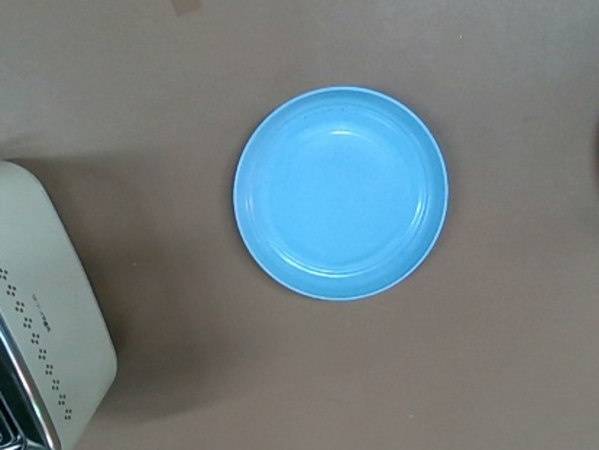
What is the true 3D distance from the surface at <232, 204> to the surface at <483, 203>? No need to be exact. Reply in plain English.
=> Measured point to point, the surface at <232, 204> and the surface at <483, 203> are 25 cm apart.
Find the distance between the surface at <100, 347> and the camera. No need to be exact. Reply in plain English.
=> The surface at <100, 347> lies at roughly 52 cm from the camera.
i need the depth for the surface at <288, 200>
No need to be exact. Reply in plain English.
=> The z-distance from the camera to the surface at <288, 200> is 54 cm.
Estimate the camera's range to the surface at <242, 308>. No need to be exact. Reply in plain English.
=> The estimated depth of the surface at <242, 308> from the camera is 56 cm.
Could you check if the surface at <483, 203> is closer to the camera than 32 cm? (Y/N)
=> N
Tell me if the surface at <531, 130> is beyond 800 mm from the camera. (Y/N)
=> N
